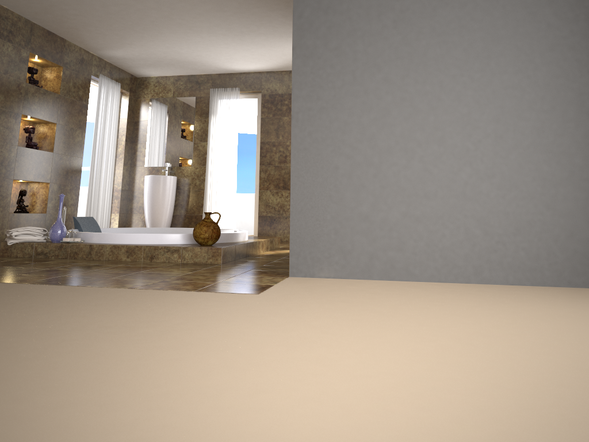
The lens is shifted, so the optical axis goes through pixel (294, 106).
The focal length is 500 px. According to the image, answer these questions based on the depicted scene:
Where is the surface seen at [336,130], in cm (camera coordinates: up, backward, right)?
(-16, -327, 28)

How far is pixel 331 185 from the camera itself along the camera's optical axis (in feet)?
10.5

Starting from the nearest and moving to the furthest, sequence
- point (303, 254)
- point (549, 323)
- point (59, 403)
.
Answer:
point (59, 403), point (549, 323), point (303, 254)

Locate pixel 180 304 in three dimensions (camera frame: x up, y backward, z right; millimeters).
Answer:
(-858, -2153, -492)

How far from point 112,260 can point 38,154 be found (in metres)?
2.32

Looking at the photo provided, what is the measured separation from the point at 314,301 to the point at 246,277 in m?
0.93

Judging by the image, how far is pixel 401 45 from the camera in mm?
3308

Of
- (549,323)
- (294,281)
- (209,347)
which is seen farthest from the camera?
(294,281)

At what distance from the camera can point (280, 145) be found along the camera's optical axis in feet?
23.9

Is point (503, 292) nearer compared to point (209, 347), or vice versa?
point (209, 347)

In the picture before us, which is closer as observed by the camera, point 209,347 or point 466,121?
point 209,347

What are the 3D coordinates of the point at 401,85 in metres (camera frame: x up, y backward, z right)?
(0.14, -3.25, 0.70)

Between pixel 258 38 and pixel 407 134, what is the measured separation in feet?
11.0

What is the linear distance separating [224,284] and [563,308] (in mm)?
1675

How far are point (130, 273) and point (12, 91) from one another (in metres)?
3.18

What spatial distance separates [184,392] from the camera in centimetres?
110

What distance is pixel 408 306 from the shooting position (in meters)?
2.18

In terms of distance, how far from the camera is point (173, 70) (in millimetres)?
7570

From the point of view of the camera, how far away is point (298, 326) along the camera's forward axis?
1.77m

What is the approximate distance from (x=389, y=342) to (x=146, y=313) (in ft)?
3.17

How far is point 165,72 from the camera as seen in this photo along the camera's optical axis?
7.70 metres

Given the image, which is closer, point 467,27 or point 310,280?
point 310,280

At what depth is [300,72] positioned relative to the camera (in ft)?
11.2
